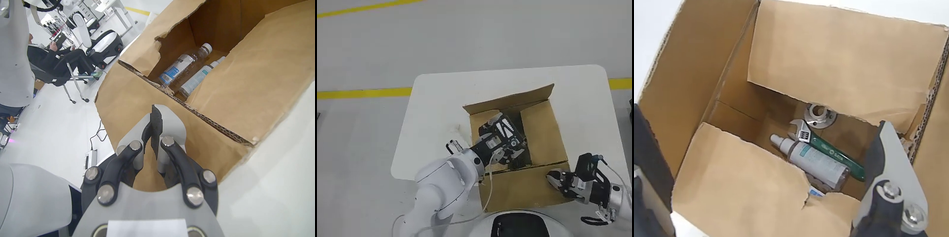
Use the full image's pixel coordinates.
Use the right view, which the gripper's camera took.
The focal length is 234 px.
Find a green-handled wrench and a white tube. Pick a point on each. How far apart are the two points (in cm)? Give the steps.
Green-handled wrench: pixel (837, 152), depth: about 37.3 cm
White tube: pixel (812, 163), depth: about 36.1 cm
Gap across the image: about 4.5 cm
Depth gap = 37.3 - 36.1 = 1.2 cm
Distance = sqrt(gap across the image^2 + depth gap^2) = sqrt(4.5^2 + 1.2^2) = 4.7 cm
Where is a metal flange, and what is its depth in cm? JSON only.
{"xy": [820, 114], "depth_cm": 39.8}
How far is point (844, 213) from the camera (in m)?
0.222
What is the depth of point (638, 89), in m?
1.522
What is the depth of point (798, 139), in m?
0.398
